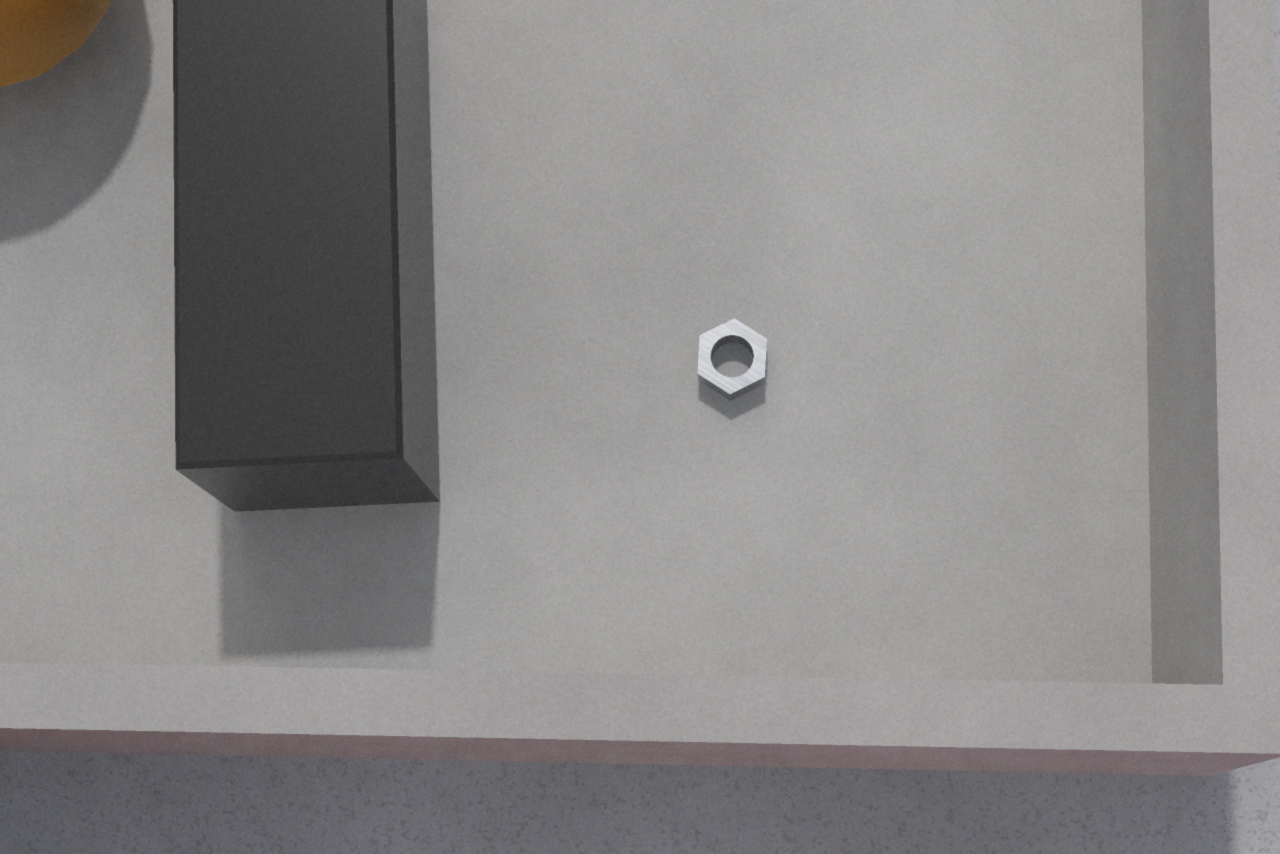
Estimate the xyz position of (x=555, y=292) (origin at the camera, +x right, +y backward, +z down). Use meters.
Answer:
(-0.016, -0.479, -0.026)

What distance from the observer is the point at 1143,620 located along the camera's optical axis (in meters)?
0.461

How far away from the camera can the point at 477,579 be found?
469mm

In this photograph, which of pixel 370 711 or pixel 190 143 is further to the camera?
pixel 190 143

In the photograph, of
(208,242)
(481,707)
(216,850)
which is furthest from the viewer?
(216,850)

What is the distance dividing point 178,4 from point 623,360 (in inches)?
4.22

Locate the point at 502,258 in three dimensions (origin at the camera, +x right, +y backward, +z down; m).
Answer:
(-0.027, -0.480, -0.033)

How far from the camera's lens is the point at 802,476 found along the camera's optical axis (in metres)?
0.469

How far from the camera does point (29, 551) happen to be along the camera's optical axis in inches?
18.67

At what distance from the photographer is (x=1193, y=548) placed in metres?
0.416

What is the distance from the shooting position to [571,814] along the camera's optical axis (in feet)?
1.518

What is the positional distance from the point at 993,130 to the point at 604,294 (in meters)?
0.082

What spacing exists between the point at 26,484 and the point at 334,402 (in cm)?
8.5

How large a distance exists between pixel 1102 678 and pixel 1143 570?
22 mm

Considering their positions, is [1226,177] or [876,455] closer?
[1226,177]

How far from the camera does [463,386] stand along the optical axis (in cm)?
47.6

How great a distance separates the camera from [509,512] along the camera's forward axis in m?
0.471

